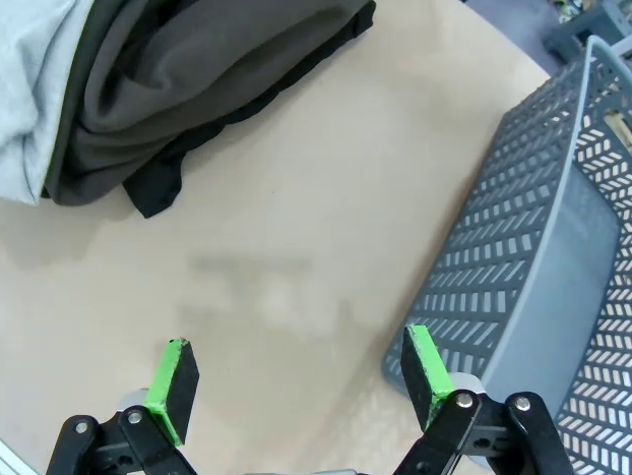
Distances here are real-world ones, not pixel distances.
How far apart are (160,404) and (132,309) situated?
0.508 feet

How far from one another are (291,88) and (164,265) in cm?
16.1

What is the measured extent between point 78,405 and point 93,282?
9.2cm

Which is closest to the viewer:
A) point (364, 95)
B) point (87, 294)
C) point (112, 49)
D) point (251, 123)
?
point (112, 49)

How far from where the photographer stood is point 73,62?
0.11 m

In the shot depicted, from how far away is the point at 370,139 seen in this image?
277 mm

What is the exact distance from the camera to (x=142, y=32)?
0.451 feet

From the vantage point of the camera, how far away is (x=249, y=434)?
229 millimetres

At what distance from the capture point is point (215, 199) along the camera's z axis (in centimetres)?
24.8

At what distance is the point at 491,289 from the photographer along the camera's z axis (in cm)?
17.6

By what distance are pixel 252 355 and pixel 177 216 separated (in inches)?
4.23

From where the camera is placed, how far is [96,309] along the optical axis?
0.22 meters

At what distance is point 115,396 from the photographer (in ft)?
0.70

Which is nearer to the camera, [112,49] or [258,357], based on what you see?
[112,49]

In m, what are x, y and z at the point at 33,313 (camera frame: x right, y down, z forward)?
(-0.206, 0.054, 0.209)

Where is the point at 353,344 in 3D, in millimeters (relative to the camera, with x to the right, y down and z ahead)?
(26, 75, 253)

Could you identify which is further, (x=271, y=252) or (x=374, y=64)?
(x=374, y=64)

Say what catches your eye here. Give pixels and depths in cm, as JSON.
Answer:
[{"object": "dark brown garment", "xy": [193, 65], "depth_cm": 13.7}]
